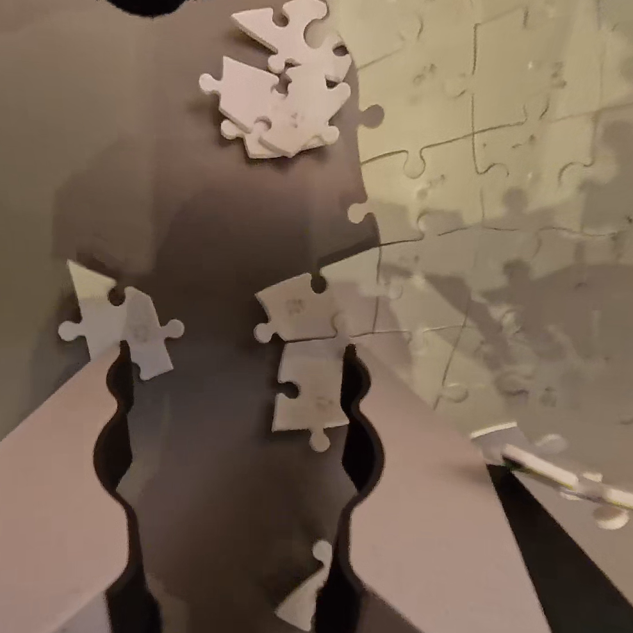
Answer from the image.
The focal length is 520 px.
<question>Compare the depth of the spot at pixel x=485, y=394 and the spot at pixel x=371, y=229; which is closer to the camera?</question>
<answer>the spot at pixel x=485, y=394</answer>
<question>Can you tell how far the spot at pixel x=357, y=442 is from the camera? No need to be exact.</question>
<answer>10 cm</answer>
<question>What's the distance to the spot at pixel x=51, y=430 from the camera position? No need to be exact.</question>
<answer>9 cm</answer>
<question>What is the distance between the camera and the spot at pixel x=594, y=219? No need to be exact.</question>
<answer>14 cm</answer>
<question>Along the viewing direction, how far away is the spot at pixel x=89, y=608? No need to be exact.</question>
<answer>6 cm</answer>
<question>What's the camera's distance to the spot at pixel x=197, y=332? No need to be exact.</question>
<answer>15 cm</answer>
